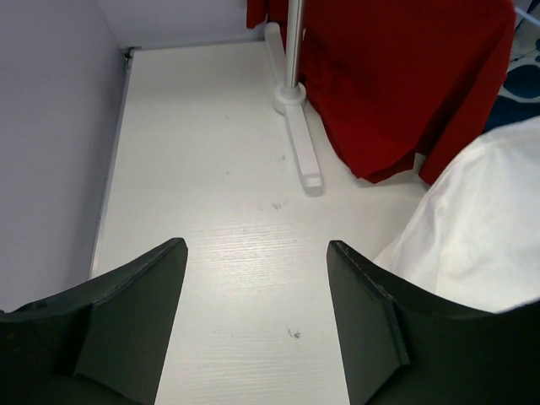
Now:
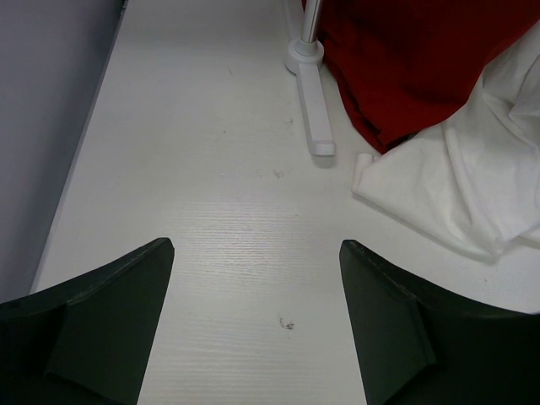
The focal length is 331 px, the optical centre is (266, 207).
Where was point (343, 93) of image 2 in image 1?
[326, 128]
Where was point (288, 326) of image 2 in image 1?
[296, 335]
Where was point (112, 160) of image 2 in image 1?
[135, 207]
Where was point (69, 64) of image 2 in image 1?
[90, 127]
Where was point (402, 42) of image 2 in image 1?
[370, 85]
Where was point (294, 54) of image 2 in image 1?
[280, 98]
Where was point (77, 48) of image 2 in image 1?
[95, 111]
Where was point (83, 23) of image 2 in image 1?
[97, 88]
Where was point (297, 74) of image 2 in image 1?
[285, 115]
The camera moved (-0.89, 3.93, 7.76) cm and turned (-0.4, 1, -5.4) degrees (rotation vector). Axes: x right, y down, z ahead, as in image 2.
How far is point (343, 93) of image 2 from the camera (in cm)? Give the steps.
Same point in image 1: (326, 128)
Lens distortion: small
Corrected for the turn = (326, 128) rotated by (0.4, -1, 5.4) degrees = (327, 132)
Disparity in y = 132 - 93 = 39 px
Pixels from centre = 132 - 207 = -75 px
Depth = (focal length * move down - pixels from centre * move ahead) / disparity = (331 * 3.93 - (-75) * 7.76) / 39 = (1300.83 - (-582)) / 39 = 1882.83 / 39 = 48.3 cm
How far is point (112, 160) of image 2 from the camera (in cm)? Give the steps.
Same point in image 1: (135, 207)
Lens distortion: small
Corrected for the turn = (135, 207) rotated by (0.4, -1, 5.4) degrees = (129, 192)
Disparity in y = 192 - 160 = 32 px
Pixels from centre = 192 - 207 = -15 px
Depth = (focal length * move down - pixels from centre * move ahead) / disparity = (331 * 3.93 - (-15) * 7.76) / 32 = (1300.83 - (-116.4)) / 32 = 1417.23 / 32 = 44.3 cm
